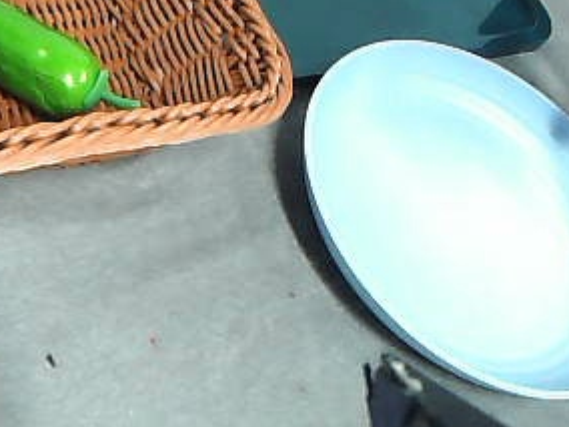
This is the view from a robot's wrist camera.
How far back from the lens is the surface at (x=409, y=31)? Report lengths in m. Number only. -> 0.541
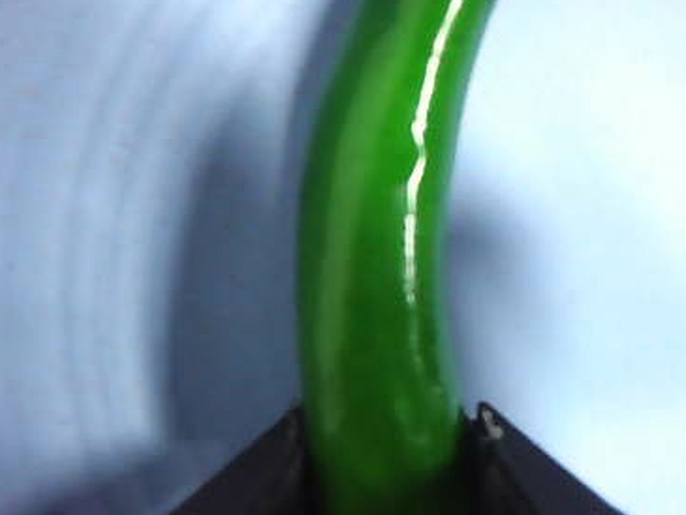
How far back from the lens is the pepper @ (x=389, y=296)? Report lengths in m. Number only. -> 0.127
